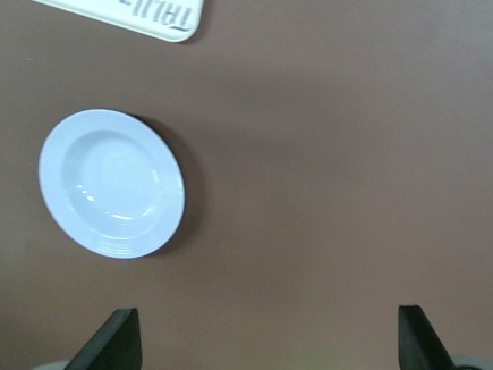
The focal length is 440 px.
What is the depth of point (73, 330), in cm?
73.5
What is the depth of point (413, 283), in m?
0.60
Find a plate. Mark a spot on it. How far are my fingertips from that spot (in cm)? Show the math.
Where the fingertips would meet: pixel (270, 313), depth ≈ 16.4 cm
Plate: pixel (111, 181), depth ≈ 63.2 cm
Forward = object depth − fingertip depth = 63.2 − 16.4 = 46.8 cm
Right of the fingertips ≈ -26.1 cm
Down from the fingertips ≈ -2.1 cm
Total distance = √(forward² + right² + down²) = √(46.8² + (-26.1)² + (-2.1)²) = 53.6 cm
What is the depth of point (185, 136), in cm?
60.9
